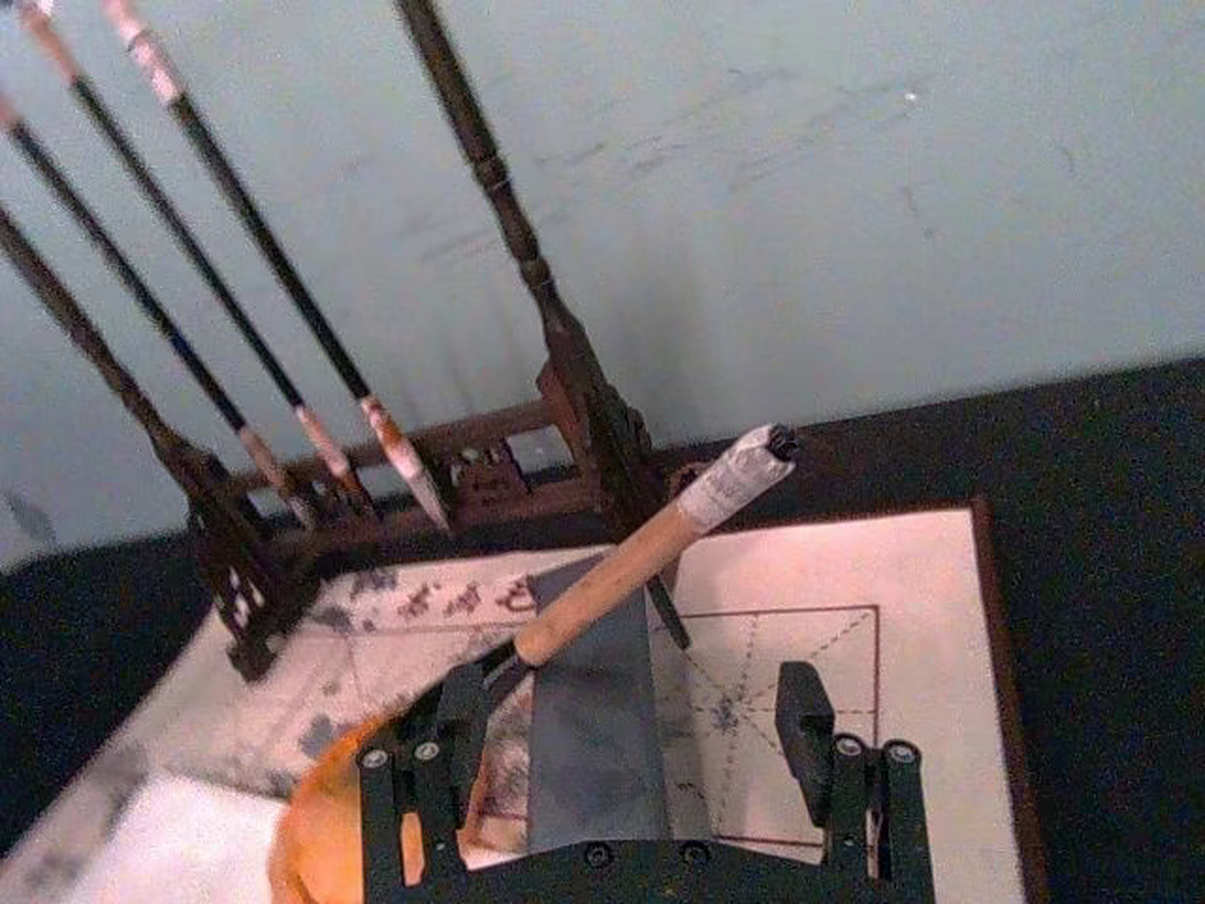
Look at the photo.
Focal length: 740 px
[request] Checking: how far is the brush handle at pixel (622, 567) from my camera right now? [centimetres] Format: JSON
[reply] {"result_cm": 21.9}
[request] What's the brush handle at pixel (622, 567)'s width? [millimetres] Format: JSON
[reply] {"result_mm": 14}
